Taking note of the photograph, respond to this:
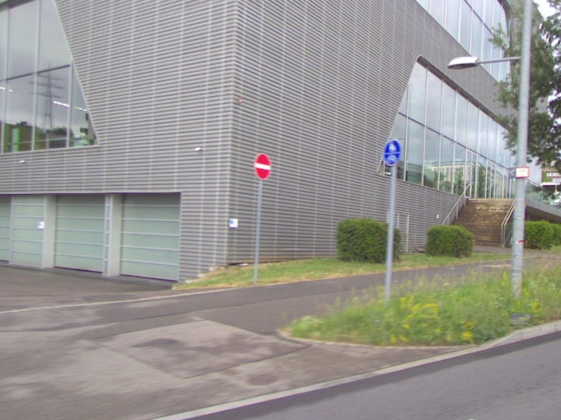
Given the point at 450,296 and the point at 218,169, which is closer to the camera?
the point at 450,296

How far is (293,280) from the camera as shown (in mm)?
13084

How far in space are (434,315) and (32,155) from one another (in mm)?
20176

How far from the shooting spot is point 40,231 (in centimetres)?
2348

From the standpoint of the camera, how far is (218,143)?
57.1 feet

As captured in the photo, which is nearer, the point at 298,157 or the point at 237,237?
the point at 237,237

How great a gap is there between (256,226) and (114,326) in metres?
10.7

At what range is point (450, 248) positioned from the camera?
2295cm

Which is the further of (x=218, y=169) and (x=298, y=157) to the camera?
(x=298, y=157)

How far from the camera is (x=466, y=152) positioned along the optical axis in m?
36.4

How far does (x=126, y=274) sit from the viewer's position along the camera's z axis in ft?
67.9

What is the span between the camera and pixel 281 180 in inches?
761

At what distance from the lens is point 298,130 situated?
20.0 meters

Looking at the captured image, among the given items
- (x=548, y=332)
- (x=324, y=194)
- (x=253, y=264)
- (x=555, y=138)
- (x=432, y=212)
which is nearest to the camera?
(x=548, y=332)

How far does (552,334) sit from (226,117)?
1153 cm

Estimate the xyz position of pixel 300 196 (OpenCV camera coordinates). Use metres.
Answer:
(0.72, -0.46, 20.24)

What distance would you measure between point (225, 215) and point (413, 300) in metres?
9.26

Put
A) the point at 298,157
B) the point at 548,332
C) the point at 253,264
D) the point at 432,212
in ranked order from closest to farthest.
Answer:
the point at 548,332 → the point at 253,264 → the point at 298,157 → the point at 432,212

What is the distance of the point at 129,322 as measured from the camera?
26.0 ft

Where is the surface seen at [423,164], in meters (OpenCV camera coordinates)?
(7.84, -2.37, 30.33)

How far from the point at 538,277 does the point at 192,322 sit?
296 inches

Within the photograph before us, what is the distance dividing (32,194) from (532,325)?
21122mm

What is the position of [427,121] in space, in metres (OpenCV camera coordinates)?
(8.11, -4.71, 30.59)
